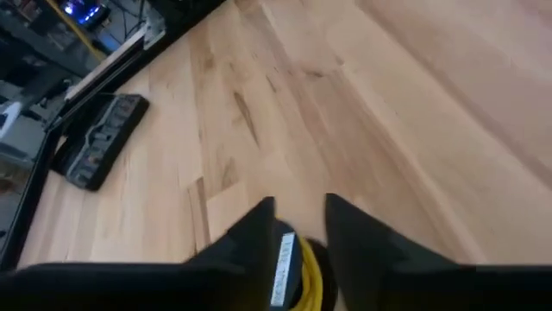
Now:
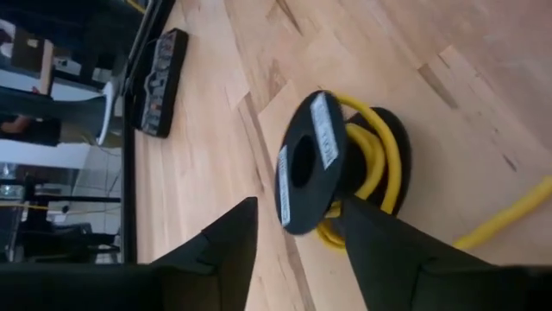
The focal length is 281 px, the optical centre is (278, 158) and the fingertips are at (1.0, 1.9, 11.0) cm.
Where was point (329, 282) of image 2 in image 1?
out of view
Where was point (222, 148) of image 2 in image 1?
[161, 220]
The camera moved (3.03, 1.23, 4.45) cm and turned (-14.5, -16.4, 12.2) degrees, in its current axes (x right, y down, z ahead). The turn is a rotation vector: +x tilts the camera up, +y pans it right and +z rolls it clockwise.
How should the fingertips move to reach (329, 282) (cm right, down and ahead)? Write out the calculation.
In image 1: out of view, so can't triangulate
Estimated depth: about 16.1 cm
Right of the camera = (x - centre x) * depth / focal length = (329 - 278) * 16.1 / 281 = 2.9 cm
Down from the camera = (y - centre y) * depth / focal length = (282 - 158) * 16.1 / 281 = 7.1 cm
From the fingertips = (right, down, depth) - fingertips = (2.9, 7.1, 16.1) - (1.0, 1.9, 11.0) = (1.9, 5.2, 5.1) cm
Between the fingers? no
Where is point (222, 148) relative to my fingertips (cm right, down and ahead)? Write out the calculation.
In image 1: (161, 220)
Lens distortion: small
With the camera's turn undone = (161, 220) rotated by (14.5, 16.4, -12.2) degrees = (256, 159)
Parallax in x = 256 - 222 = 34 px
Pixels from centre = 256 - 278 = -22 px
Depth = (focal length * move right - pixels from centre * move ahead) / parallax = (281 * 3.03 - (-22) * 4.45) / 34 = (851.43 - (-97.9)) / 34 = 949.33 / 34 = 27.9 cm
Right of the camera = (x - centre x) * depth / focal length = (222 - 278) * 27.9 / 281 = -5.6 cm
Down from the camera = (y - centre y) * depth / focal length = (148 - 158) * 27.9 / 281 = -1.0 cm
From the fingertips = (right, down, depth) - fingertips = (-5.6, -1.0, 27.9) - (1.0, 1.9, 11.0) = (-6.6, -2.9, 16.9) cm
Between the fingers? no
